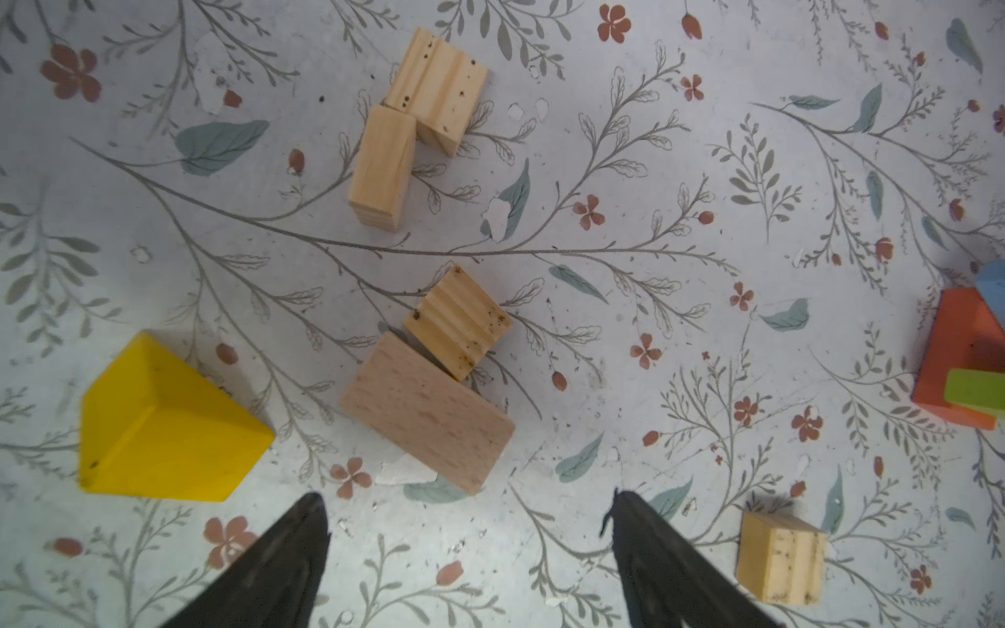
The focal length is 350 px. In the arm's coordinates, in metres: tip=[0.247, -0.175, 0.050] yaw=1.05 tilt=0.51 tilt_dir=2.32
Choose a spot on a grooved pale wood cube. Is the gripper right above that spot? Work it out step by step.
Grooved pale wood cube: pixel (780, 568)
Spot straight below the gripper: (454, 462)
Error right in the picture ≈ 0.141 m
Error up in the picture ≈ -0.051 m
Picture right, in the arm's axes = (cos(yaw), sin(yaw)) = (cos(1.05), sin(1.05)) = (0.498, 0.867)
Picture up, in the arm's axes = (-sin(yaw), cos(yaw)) = (-0.867, 0.498)
Move = error right × picture right + error up × picture up = 0.141 × (0.498, 0.867) + (-0.051) × (-0.867, 0.498) = (0.114, 0.097) m
New position = tip + move = (0.247, -0.175) + (0.114, 0.097) = (0.361, -0.078) m
Length of the move = √(0.114² + 0.097²) = 0.150 m
Lined up (within 0.02 m)? 0.150 ≥ 0.02, so no
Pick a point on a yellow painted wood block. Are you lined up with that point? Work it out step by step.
Yellow painted wood block: pixel (169, 439)
Spot straight below the gripper: (454, 462)
Error right in the picture ≈ -0.086 m
Error up in the picture ≈ 0.015 m
Picture right, in the arm's axes = (cos(yaw), sin(yaw)) = (cos(1.05), sin(1.05)) = (0.498, 0.867)
Picture up, in the arm's axes = (-sin(yaw), cos(yaw)) = (-0.867, 0.498)
Move = error right × picture right + error up × picture up = -0.086 × (0.498, 0.867) + 0.015 × (-0.867, 0.498) = (-0.056, -0.067) m
New position = tip + move = (0.247, -0.175) + (-0.056, -0.067) = (0.191, -0.242) m
Length of the move = √((-0.056)² + (-0.067)²) = 0.087 m
Lined up (within 0.02 m)? 0.087 ≥ 0.02, so no
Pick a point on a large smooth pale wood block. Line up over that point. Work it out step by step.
Large smooth pale wood block: pixel (427, 413)
Spot straight below the gripper: (454, 462)
Error right in the picture ≈ -0.009 m
Error up in the picture ≈ 0.016 m
Picture right, in the arm's axes = (cos(yaw), sin(yaw)) = (cos(1.05), sin(1.05)) = (0.498, 0.867)
Picture up, in the arm's axes = (-sin(yaw), cos(yaw)) = (-0.867, 0.498)
Move = error right × picture right + error up × picture up = -0.009 × (0.498, 0.867) + 0.016 × (-0.867, 0.498) = (-0.018, 0.000) m
New position = tip + move = (0.247, -0.175) + (-0.018, 0.000) = (0.229, -0.175) m
Length of the move = √((-0.018)² + 0.000²) = 0.018 m
Lined up before the move (within 0.02 m)? 0.018 < 0.02, so yes
